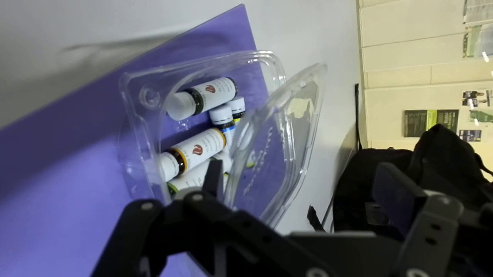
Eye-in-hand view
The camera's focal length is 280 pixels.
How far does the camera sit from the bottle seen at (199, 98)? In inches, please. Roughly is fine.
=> 9 inches.
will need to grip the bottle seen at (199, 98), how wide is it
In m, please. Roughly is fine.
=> 0.02 meters.
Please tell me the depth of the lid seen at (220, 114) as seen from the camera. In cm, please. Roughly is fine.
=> 27 centimeters.
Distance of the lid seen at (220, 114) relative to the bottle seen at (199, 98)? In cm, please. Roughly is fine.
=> 4 centimeters.
